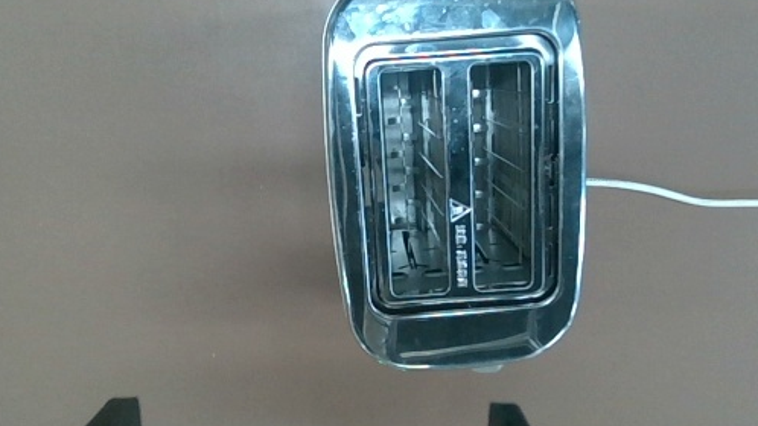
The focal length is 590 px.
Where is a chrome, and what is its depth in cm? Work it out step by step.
Pixel: (454, 92)
Edges: (328, 164), (583, 164)
Apparent size = 583 - 328 = 255 px
Physical size ≈ 15.4 cm
Distance from the camera = focal length × physical size / apparent size = 590 × 15.4 / 255 = 35.6 cm
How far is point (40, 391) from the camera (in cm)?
58.0
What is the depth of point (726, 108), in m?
0.531
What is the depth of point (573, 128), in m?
0.349
